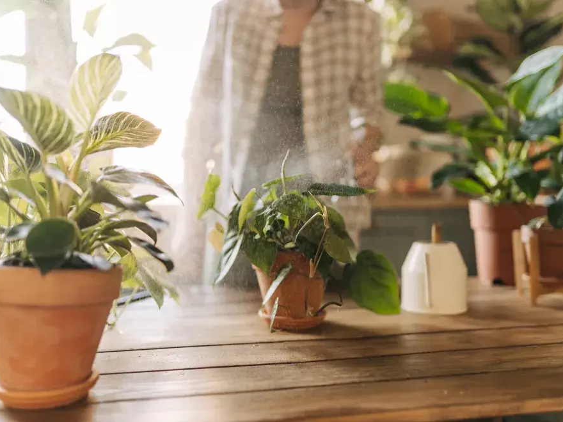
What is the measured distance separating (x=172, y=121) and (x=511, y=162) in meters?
0.95

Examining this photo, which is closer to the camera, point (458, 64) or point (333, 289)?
point (333, 289)

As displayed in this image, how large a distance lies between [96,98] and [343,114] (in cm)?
82

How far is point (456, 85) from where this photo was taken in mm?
2038

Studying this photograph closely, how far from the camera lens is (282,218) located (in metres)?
0.91

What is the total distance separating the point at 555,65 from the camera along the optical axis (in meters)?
1.25

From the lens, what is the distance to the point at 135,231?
113 centimetres

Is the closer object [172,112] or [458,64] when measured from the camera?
[172,112]

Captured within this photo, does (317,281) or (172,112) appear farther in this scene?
(172,112)

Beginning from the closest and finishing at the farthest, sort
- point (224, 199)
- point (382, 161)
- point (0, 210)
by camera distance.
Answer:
point (0, 210), point (224, 199), point (382, 161)

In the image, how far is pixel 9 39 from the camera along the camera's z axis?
104 cm

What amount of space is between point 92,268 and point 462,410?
0.49 meters

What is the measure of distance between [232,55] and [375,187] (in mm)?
585

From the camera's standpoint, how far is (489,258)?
1.41 meters

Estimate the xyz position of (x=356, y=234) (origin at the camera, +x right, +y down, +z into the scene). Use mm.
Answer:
(230, 72, 1481)

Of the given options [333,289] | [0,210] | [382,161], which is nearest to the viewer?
[0,210]

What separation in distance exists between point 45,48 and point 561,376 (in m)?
1.13

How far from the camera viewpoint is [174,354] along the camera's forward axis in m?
0.80

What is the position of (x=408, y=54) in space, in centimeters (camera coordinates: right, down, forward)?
(50, -62, 189)

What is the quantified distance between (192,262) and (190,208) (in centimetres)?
14

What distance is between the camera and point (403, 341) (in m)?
0.86

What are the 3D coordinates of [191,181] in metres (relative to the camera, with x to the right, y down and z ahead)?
(-0.23, -0.08, 1.24)

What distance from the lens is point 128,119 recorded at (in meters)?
0.66
